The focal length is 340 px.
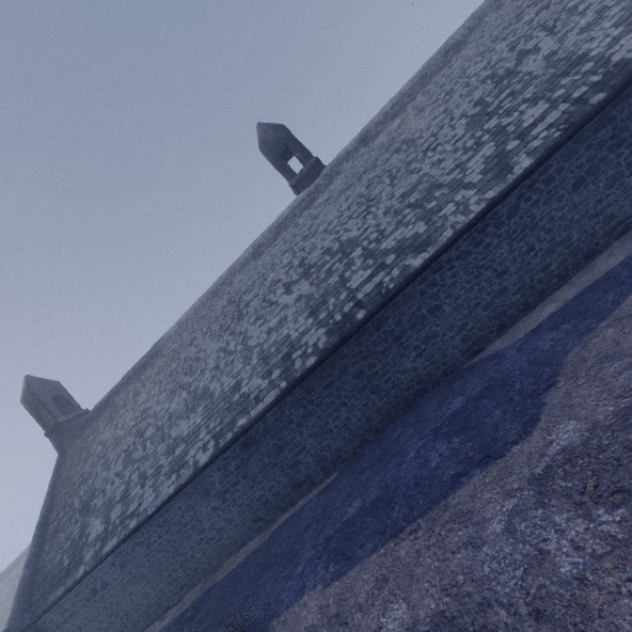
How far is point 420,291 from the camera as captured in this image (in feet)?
31.3

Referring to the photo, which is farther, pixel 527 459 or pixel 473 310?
pixel 473 310

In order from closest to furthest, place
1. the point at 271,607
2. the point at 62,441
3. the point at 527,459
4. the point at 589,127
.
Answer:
the point at 527,459, the point at 271,607, the point at 589,127, the point at 62,441

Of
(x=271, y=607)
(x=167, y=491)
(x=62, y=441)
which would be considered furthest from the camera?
(x=62, y=441)

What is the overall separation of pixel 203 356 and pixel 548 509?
12.9m

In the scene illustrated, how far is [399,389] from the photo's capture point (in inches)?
387

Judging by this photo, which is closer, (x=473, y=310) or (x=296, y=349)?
(x=473, y=310)

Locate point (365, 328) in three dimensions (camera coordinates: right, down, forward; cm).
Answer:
(144, 37, 989)

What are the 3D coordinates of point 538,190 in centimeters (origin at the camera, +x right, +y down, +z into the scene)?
(578, -325, 884)

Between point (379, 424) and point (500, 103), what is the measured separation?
10.6 meters

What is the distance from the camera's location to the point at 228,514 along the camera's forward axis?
11.1 meters

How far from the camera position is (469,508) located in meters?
4.82

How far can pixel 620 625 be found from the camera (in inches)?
101

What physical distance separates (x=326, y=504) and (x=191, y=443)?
551cm

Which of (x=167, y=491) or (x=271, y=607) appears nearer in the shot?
(x=271, y=607)

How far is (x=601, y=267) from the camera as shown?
26.3ft

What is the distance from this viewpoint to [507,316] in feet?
30.1

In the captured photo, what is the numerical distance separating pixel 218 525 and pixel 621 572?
1119cm

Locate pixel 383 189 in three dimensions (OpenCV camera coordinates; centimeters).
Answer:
(247, -460, 1250)

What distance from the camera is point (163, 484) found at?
38.4 feet

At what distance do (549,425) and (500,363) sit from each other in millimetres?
3093

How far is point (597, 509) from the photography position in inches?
135

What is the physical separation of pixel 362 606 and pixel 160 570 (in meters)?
10.2
